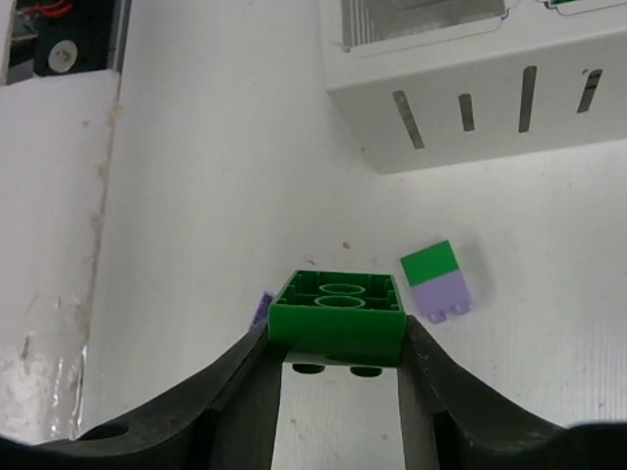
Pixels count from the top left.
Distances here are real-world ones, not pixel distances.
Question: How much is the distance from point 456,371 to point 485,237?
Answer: It's about 254 mm.

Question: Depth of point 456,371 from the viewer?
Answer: 98 mm from the camera.

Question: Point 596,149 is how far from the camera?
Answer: 324 mm or so.

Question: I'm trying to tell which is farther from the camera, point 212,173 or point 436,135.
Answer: Point 212,173 is the farther one.

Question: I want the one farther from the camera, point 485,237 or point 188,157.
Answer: It would be point 188,157.

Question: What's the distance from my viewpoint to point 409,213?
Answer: It's about 356 mm away.

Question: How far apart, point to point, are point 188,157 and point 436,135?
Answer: About 208 mm apart.

